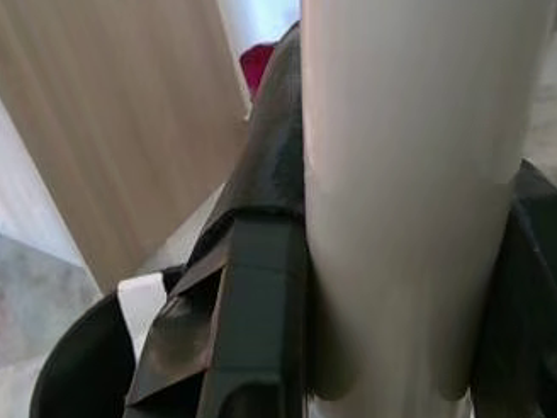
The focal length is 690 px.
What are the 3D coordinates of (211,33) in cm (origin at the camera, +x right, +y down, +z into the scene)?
(-12.2, -32.1, 125.3)

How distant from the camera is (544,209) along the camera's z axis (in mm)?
71

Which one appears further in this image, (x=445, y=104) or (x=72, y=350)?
(x=72, y=350)

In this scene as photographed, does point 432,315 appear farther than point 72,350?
No

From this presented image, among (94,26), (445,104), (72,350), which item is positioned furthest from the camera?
(94,26)

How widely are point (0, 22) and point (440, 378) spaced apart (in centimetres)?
96.0

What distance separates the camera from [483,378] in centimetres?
7.9

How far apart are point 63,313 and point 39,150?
0.323 metres

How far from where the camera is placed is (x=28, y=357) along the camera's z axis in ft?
3.818

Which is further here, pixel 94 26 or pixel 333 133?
pixel 94 26

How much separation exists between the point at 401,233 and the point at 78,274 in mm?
1276

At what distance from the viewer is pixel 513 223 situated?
0.230ft

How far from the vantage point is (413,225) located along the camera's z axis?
6.4 centimetres

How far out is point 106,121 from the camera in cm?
110.9

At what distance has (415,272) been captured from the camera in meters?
0.068

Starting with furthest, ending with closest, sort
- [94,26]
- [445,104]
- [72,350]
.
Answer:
[94,26]
[72,350]
[445,104]

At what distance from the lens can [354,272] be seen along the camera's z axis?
0.070 metres

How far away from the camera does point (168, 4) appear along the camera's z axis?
114.8cm

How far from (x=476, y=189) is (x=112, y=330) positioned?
0.805 meters

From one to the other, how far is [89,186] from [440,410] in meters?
1.076

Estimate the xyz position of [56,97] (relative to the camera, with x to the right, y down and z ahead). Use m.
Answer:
(-0.320, -0.163, 1.022)

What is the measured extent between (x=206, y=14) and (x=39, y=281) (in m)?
0.559

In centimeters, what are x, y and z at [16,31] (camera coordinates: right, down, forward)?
(-35.2, -24.0, 94.2)
